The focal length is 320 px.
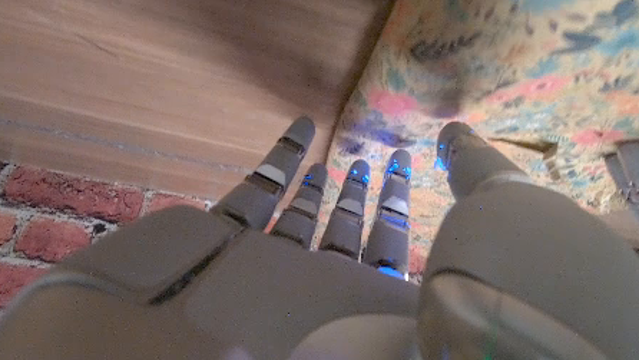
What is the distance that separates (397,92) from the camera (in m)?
0.148

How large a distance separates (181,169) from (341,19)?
0.358 m

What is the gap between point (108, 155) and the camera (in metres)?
0.422

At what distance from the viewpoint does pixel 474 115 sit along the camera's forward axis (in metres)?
0.151

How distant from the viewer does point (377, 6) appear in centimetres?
11.7

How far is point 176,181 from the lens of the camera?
50.8cm

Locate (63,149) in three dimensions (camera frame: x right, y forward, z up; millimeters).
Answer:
(-306, 441, 35)

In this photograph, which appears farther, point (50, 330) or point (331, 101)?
point (331, 101)

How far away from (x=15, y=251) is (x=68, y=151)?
23.6cm

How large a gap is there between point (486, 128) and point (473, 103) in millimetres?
23

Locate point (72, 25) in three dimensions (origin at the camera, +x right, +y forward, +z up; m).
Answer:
(-0.117, 0.172, 0.069)

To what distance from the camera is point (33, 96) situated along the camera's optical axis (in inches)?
10.84

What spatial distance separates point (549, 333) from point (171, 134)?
31.4 cm

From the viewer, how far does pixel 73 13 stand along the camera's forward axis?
16.3cm

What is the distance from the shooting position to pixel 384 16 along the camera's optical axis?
0.396 feet

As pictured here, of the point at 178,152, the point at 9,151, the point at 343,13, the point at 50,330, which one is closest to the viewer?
the point at 50,330

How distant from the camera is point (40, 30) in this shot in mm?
182

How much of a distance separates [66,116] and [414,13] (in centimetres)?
31.8

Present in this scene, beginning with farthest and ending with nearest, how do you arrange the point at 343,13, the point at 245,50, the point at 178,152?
the point at 178,152, the point at 245,50, the point at 343,13

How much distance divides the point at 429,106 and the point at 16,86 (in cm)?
29.3

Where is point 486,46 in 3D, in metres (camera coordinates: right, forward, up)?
(0.066, 0.116, 0.048)

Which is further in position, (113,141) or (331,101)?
(113,141)

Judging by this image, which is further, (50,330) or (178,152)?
(178,152)
